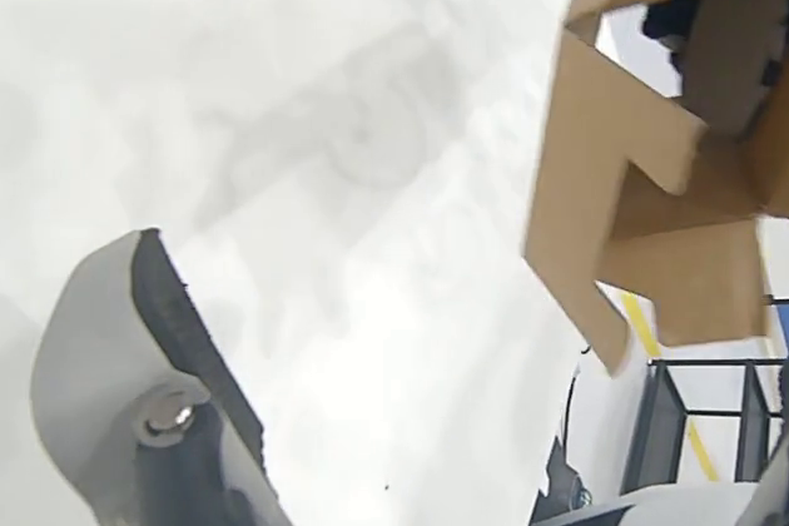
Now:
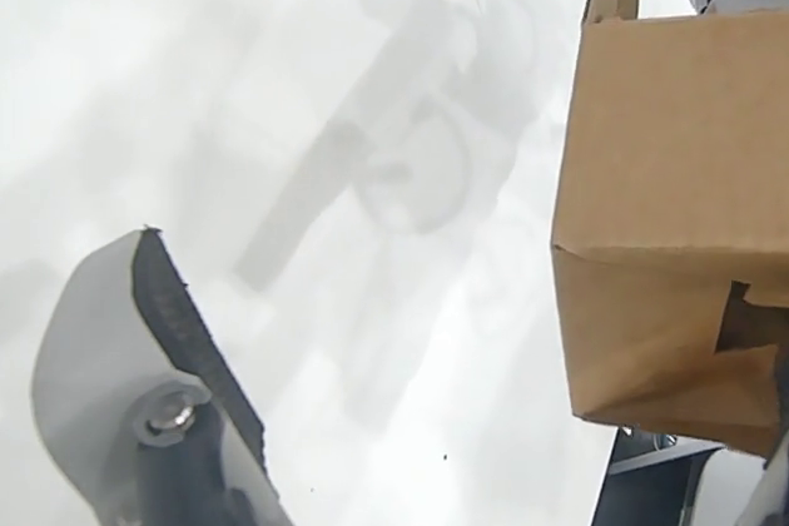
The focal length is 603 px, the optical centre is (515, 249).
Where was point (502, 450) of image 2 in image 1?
[439, 488]
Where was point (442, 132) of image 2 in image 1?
[406, 183]
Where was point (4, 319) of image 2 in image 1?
[3, 314]
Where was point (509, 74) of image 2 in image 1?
[467, 137]
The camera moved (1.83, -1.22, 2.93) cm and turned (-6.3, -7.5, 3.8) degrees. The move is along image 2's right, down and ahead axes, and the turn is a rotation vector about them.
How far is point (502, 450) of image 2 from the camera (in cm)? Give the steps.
Same point in image 1: (439, 488)
Lens distortion: small
Without the rotation = (439, 488) rotated by (6.3, 7.5, -3.8) degrees = (533, 415)
Disparity in y = 415 − 450 = -35 px
Pixels from centre = 415 − 249 = 166 px
Depth = (focal length × move down − pixels from centre × move ahead) ÷ disparity = (603 × (-1.22) − 166 × 2.93) ÷ (-35) = (-735.66 − 486.38) ÷ (-35) = -1222.04 ÷ (-35) = 34.9 cm
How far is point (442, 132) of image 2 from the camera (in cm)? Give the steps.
Same point in image 1: (406, 183)
Lens distortion: small
Without the rotation = (406, 183) rotated by (6.3, 7.5, -3.8) degrees = (479, 121)
Disparity in x = 479 − 442 = 37 px
Pixels from centre = 479 − 515 = -36 px
Depth = (focal length × move right − pixels from centre × move ahead) ÷ disparity = (603 × 1.83 − (-36) × 2.93) ÷ 37 = (1103.49 − (-105.48)) ÷ 37 = 1208.97 ÷ 37 = 32.7 cm
